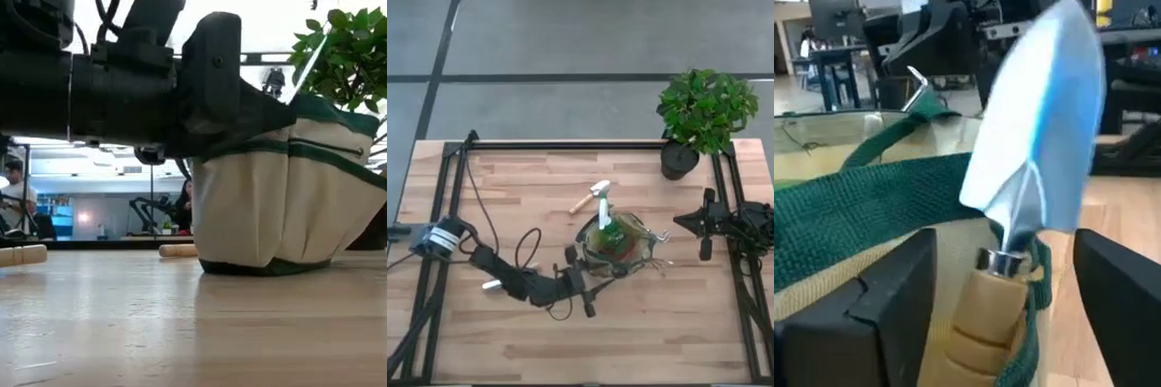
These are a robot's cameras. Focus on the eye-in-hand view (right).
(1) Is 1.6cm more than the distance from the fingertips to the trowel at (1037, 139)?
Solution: no
